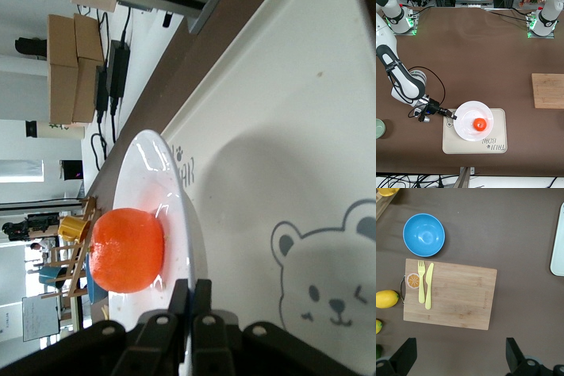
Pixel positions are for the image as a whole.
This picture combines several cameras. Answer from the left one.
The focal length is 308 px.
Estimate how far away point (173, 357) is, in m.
0.110
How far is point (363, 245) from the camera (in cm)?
16.4
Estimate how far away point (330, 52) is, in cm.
17.8
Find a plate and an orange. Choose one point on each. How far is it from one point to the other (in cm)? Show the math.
Plate: pixel (168, 194), depth ~ 23.9 cm
Orange: pixel (128, 249), depth ~ 23.4 cm
Gap across the image ~ 5.1 cm
Depth gap = 23.9 - 23.4 = 0.5 cm
Straight-line distance = sqrt(gap across the image**2 + depth gap**2) = sqrt(5.1**2 + 0.5**2) = 5.1 cm
